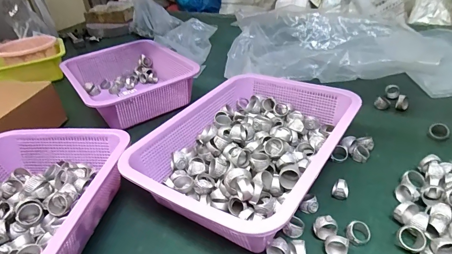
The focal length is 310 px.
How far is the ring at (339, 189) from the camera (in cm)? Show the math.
Edge pixels: (339, 178), (339, 199)
Actual size ≈ 2.7 cm
Size in pixels = 199 − 178 = 21 px
Distance = focal length × actual size / size in pixels = 310 × 2.7 / 21 = 39.9 cm
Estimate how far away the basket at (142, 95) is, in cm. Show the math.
Edge pixels: (83, 103), (199, 65)
Actual size ≈ 27.0 cm
Size in pixels = √((199 − 83)² + (103 − 65)²) = 122 px
Distance = focal length × actual size / size in pixels = 310 × 27.0 / 122 = 68.6 cm
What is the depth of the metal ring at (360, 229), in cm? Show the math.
Edge pixels: (345, 232), (370, 232)
Actual size ≈ 2.8 cm
Size in pixels = 370 − 345 = 25 px
Distance = focal length × actual size / size in pixels = 310 × 2.8 / 25 = 34.7 cm
